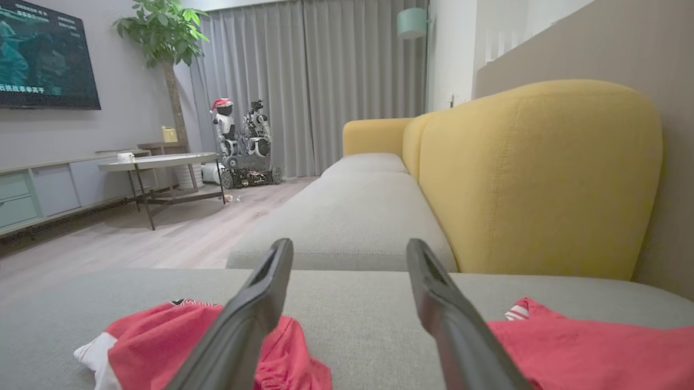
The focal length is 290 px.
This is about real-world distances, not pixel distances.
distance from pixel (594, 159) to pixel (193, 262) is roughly 1.56 meters
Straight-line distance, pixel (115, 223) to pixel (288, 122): 2.28 meters.
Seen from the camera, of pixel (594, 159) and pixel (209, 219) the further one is pixel (209, 219).
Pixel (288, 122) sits 3.85 meters from the camera.
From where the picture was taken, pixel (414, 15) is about 2.98 meters away.
